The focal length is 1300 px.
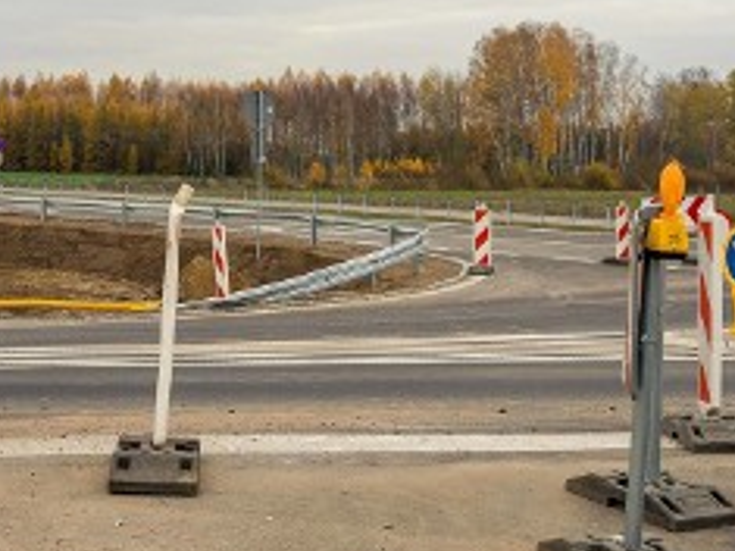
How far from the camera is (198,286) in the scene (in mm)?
26727

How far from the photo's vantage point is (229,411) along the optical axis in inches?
378

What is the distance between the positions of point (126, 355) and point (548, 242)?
24.2 meters

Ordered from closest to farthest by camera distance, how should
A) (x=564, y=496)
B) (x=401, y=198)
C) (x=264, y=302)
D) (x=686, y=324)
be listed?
(x=564, y=496), (x=686, y=324), (x=264, y=302), (x=401, y=198)

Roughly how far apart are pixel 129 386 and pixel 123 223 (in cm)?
2707

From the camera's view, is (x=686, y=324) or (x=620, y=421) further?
(x=686, y=324)

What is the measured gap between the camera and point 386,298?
20.6 m

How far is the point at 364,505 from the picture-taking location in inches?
272

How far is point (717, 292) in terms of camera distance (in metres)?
8.16

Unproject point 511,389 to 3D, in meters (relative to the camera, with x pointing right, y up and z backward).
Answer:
(1.22, -0.97, -11.10)

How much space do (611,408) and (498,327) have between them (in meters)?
6.32

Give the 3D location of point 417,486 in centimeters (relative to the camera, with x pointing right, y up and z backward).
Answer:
(28, -119, -733)

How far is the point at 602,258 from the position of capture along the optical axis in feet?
97.7

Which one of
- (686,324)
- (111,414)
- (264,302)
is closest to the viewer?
(111,414)

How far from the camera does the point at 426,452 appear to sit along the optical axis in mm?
8267

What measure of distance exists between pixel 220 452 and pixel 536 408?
9.91 feet

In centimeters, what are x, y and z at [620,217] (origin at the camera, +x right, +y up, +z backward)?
(553, 126, -2846)

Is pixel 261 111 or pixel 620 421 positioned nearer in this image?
pixel 620 421

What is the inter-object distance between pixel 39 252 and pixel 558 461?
98.4 ft

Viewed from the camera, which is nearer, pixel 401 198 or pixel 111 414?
pixel 111 414

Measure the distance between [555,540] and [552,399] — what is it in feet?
14.8

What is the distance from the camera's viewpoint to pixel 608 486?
701 centimetres

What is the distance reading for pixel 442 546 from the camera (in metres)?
6.27
